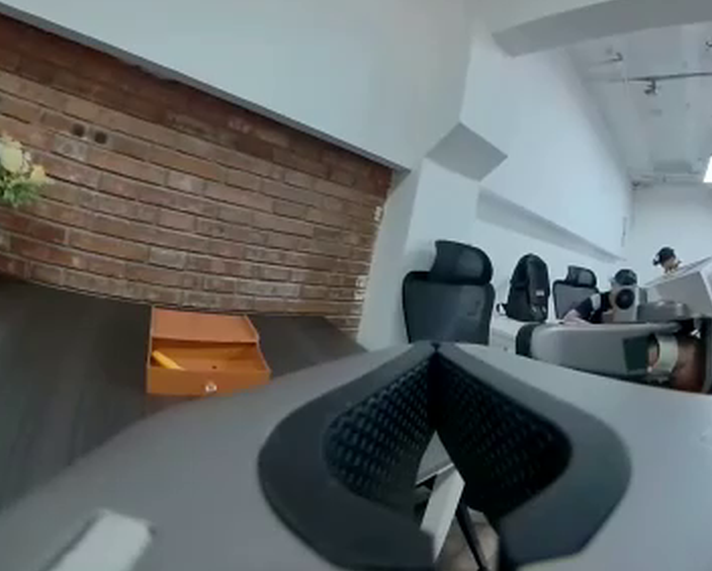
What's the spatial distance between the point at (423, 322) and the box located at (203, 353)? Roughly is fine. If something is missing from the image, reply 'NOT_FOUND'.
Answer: 0.74 m.
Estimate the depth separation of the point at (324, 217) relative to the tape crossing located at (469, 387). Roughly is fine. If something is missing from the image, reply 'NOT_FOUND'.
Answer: NOT_FOUND
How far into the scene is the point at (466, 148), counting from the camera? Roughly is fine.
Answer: 1.11 m.
